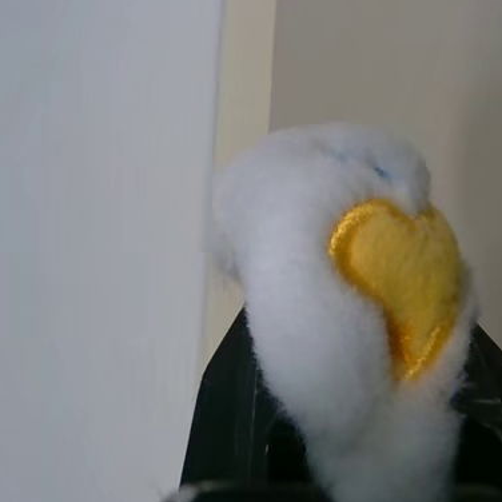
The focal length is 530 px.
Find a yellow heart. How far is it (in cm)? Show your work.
Pixel: (391, 271)
Endpoints: (367, 199), (444, 343)
Size in pixels = √((444 - 367)² + (343 - 199)²) = 163 px
Actual size ≈ 2.0 cm
Depth = focal length × actual size / size in pixels = 530 × 2.0 / 163 = 6.5 cm
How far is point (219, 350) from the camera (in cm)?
6.7
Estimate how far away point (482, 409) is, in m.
0.062
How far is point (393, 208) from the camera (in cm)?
6.6
